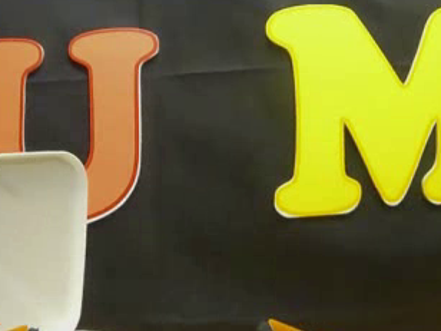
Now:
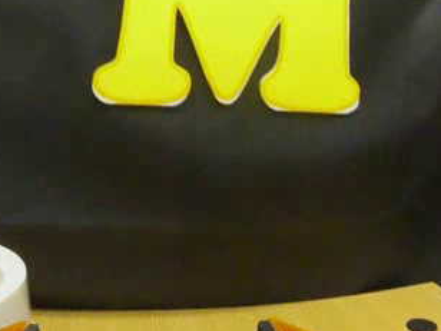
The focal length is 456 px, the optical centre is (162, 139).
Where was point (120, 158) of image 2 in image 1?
[306, 261]
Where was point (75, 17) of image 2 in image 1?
[250, 138]
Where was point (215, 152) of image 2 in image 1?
[387, 247]
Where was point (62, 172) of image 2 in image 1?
[253, 278]
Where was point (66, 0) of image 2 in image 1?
[245, 122]
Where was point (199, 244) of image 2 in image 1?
[375, 329]
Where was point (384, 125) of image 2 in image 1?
out of view
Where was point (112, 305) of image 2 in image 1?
out of view
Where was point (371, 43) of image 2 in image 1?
out of view
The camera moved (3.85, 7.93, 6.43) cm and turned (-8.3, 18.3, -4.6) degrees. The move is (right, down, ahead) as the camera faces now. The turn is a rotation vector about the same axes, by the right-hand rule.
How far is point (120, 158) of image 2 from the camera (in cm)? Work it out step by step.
Match in image 1: (306, 261)
Lens distortion: too large to triangulate
Estimated depth ~ 55.2 cm
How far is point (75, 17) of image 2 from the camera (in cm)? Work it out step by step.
Match in image 1: (250, 138)
Lens distortion: too large to triangulate
Estimated depth ~ 51.4 cm
